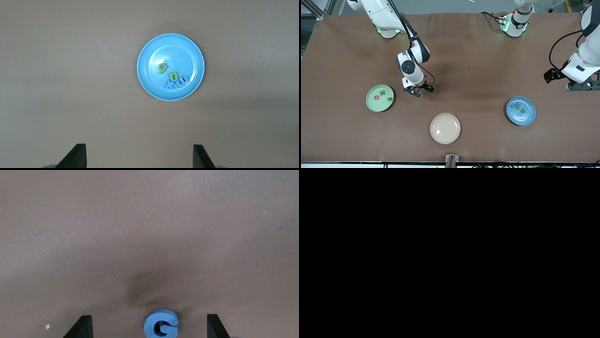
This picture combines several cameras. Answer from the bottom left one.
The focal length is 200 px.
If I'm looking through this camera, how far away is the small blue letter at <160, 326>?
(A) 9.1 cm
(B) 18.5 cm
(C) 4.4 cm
B

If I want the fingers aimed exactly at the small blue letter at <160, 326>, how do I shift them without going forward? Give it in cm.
Right 0.9 cm / down 1.7 cm

